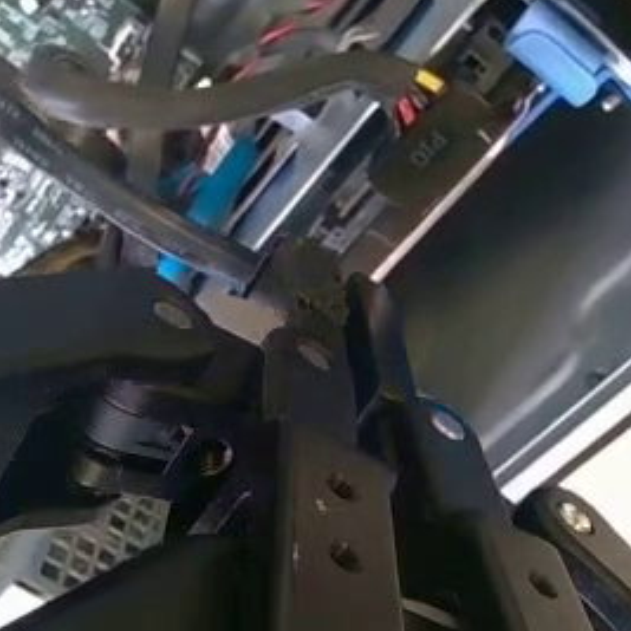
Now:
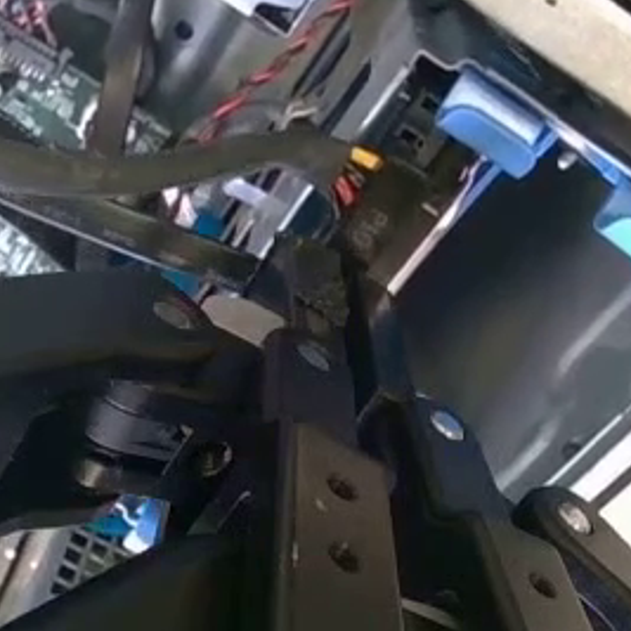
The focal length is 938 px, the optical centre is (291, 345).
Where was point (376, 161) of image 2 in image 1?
[440, 84]
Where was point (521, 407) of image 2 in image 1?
[541, 342]
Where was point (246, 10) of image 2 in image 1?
out of view
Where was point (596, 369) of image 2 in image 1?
[620, 307]
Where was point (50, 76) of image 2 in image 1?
out of view
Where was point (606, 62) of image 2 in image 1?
out of view
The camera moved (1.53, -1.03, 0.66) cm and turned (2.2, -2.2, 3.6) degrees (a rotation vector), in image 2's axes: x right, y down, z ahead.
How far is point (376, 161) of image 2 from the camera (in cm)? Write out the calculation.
Same point in image 1: (440, 84)
Lens distortion: small
Corrected for the turn = (440, 84) rotated by (-2.2, 2.2, -3.6) degrees = (460, 111)
Shift in x = 460 - 376 = 84 px
Pixels from centre = 460 - 291 = 169 px
Depth = (focal length * move right - pixels from centre * move ahead) / shift = (938 * 1.53 - 169 * 0.66) / 84 = (1435.14 - 111.54) / 84 = 1323.6 / 84 = 15.8 cm
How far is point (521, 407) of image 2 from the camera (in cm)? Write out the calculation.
Same point in image 1: (541, 342)
Lens distortion: small
Corrected for the turn = (541, 342) rotated by (-2.2, 2.2, -3.6) degrees = (580, 361)
Shift in x = 580 - 521 = 59 px
Pixels from centre = 580 - 291 = 289 px
Depth = (focal length * move right - pixels from centre * move ahead) / shift = (938 * 1.53 - 289 * 0.66) / 59 = (1435.14 - 190.74) / 59 = 1244.4 / 59 = 21.1 cm
